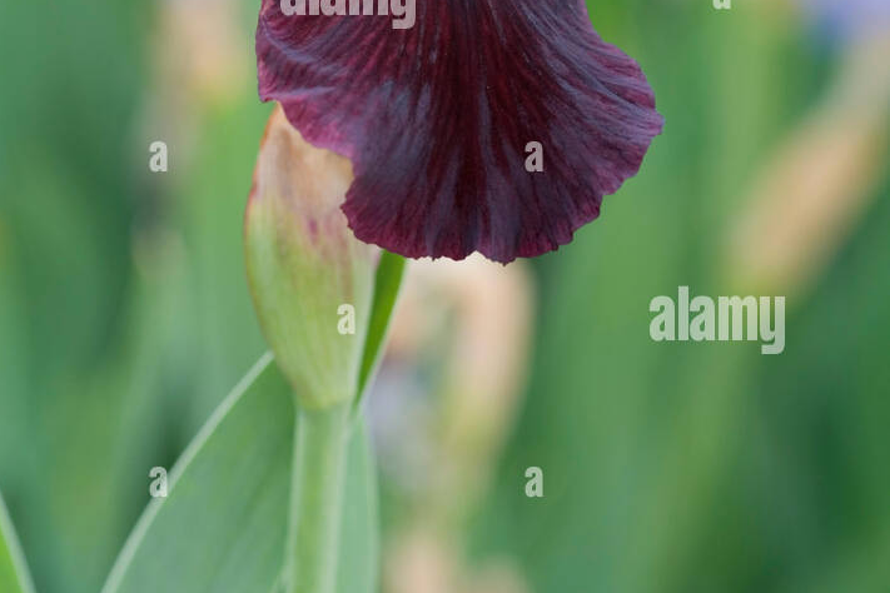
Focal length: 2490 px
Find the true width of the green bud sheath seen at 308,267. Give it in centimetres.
2 centimeters
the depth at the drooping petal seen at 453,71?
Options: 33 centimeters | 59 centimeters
33 centimeters
